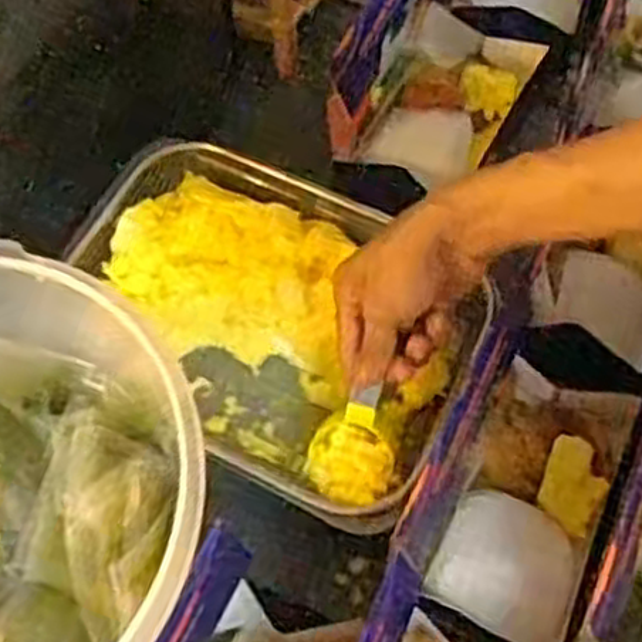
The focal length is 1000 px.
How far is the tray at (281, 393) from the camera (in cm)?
72.4
